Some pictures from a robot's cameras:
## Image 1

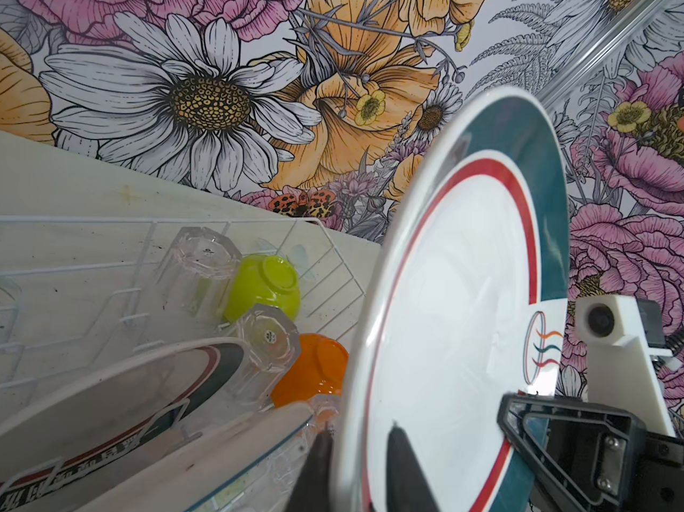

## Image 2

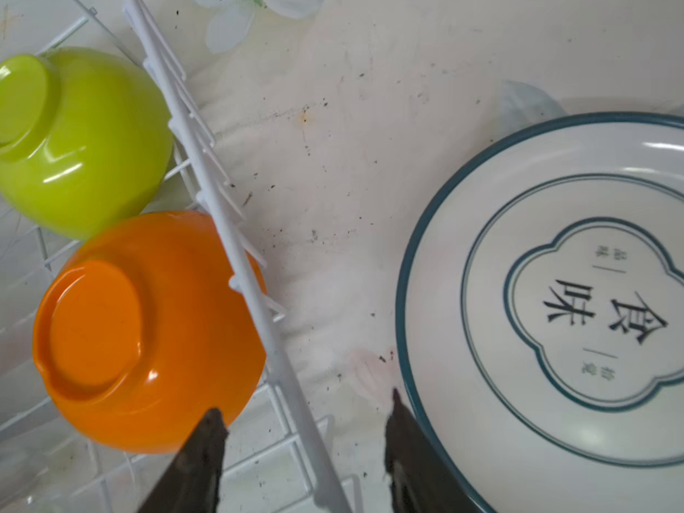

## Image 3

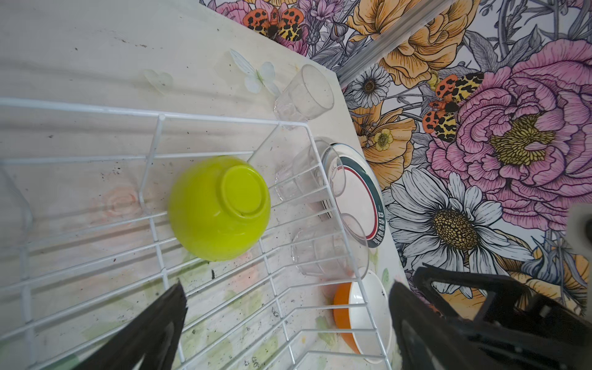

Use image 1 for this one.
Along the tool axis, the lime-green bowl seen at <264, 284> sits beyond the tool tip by 30.5 cm.
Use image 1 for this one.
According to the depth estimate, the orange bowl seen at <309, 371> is 40.4 cm from the camera.
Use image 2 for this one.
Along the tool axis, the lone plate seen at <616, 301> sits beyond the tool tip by 6.7 cm.
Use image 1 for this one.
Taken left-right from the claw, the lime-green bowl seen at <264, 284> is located 11.1 cm left.
